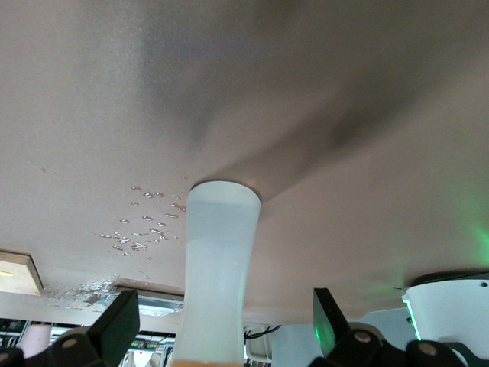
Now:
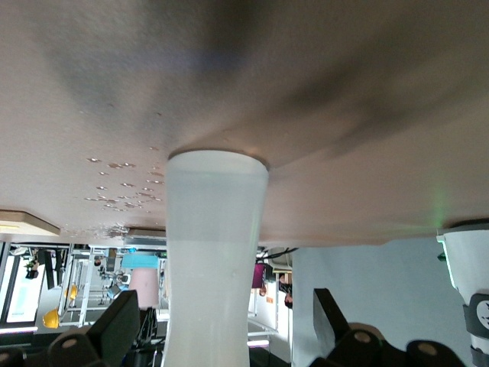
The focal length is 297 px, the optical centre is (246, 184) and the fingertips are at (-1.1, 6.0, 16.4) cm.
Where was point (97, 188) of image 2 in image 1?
[119, 221]
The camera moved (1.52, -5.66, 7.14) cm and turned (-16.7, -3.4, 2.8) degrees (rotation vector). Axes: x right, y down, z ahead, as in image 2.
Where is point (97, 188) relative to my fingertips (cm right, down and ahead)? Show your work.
Same point in image 1: (119, 221)
Lens distortion: small
Corrected for the turn = (119, 221) rotated by (16.7, 3.4, -2.8) degrees = (139, 140)
Parallax in y = 140 - 188 = -48 px
Pixels from centre = 140 - 184 = -44 px
Depth = (focal length * move down - pixels from centre * move ahead) / parallax = (297 * (-5.66) - (-44) * 7.14) / (-48) = (-1681.02 - (-314.16)) / (-48) = -1366.86 / (-48) = 28.5 cm
Right of the camera = (x - centre x) * depth / focal length = (97 - 246) * 28.5 / 297 = -14.3 cm
Down from the camera = (y - centre y) * depth / focal length = (188 - 184) * 28.5 / 297 = 0.4 cm
From the fingertips = (right, down, depth) - fingertips = (-14.3, 0.4, 28.5) - (-1.1, 6.0, 16.4) = (-13.2, -5.6, 12.1) cm
Is that point where the fingertips would close? no
